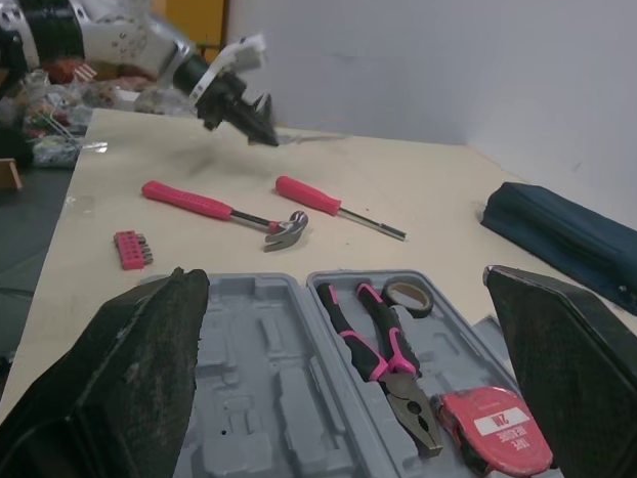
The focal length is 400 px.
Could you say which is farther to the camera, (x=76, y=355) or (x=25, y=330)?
(x=25, y=330)

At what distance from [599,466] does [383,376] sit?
20.7 cm

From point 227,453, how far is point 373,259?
26.3 centimetres

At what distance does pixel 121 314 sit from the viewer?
0.068 m

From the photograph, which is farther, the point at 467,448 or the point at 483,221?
the point at 483,221

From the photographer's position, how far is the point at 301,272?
0.377 m

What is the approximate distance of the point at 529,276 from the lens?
8.4 cm

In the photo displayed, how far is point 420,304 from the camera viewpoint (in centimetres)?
35.2

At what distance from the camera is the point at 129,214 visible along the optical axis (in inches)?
15.82

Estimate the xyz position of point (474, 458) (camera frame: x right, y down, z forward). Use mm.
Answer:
(88, 124, 225)

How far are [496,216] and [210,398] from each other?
1.539 ft

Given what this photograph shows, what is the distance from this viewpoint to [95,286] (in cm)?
30.7

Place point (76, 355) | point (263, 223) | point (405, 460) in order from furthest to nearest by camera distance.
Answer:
point (263, 223), point (405, 460), point (76, 355)

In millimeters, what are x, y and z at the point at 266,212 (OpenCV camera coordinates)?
(-59, -31, 462)

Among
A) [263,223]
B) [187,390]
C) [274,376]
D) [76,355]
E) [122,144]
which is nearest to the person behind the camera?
[76,355]

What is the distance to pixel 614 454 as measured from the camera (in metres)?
0.059

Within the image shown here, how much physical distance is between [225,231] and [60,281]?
15.3cm

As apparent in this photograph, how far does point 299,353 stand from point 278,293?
0.205 feet

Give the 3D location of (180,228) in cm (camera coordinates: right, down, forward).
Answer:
(-13.6, -1.1, 39.9)

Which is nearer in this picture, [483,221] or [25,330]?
[25,330]

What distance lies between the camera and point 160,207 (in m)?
0.425

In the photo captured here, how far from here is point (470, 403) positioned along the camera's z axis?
24.8cm

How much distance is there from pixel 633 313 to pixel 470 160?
485mm
